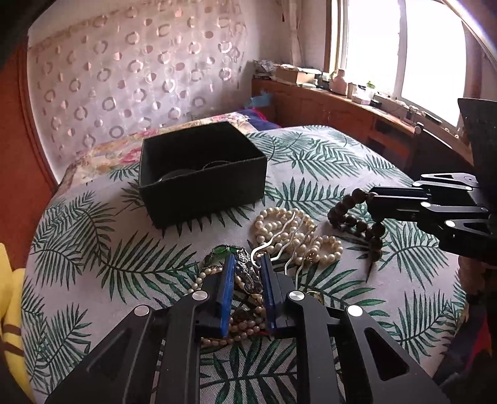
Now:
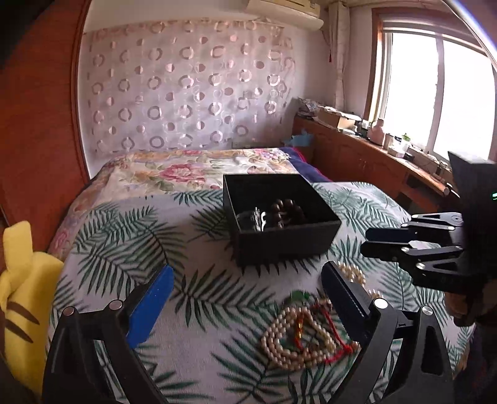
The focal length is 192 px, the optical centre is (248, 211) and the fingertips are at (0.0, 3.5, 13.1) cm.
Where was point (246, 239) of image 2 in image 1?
[149, 192]
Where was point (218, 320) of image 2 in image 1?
[137, 289]
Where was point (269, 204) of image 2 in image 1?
[196, 160]
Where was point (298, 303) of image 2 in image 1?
[221, 261]
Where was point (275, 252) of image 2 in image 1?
[190, 202]
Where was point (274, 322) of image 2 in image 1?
[193, 285]
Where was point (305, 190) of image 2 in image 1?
[231, 136]
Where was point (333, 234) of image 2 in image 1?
[263, 174]
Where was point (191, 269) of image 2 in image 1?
[116, 241]
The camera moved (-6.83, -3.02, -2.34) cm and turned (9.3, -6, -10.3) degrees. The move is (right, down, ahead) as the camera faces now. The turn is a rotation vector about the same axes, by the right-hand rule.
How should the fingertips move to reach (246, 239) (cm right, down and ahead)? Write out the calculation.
Same point in image 1: (149, 192)
Lens distortion: too large to triangulate
Estimated depth ≈ 18.7 cm
Right of the camera = (x - centre x) × depth / focal length = (246 - 248) × 18.7 / 192 = -0.2 cm
Down from the camera = (y - centre y) × depth / focal length = (239 - 211) × 18.7 / 192 = 2.7 cm
From the fingertips = (right, down, depth) - fingertips = (-0.2, 2.7, 18.7) - (0.0, 3.5, 13.1) = (-0.2, -0.8, 5.6) cm
Would the fingertips close on that exact spot? no
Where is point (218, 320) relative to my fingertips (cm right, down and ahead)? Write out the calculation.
Same point in image 1: (137, 289)
Lens distortion: too large to triangulate
Estimated depth ≈ 16.0 cm
Right of the camera ≈ -2.9 cm
Down from the camera ≈ 10.4 cm
From the fingertips = (right, down, depth) - fingertips = (-2.9, 10.4, 16.0) - (0.0, 3.5, 13.1) = (-2.9, 6.9, 2.9) cm
Would the fingertips close on that exact spot? no
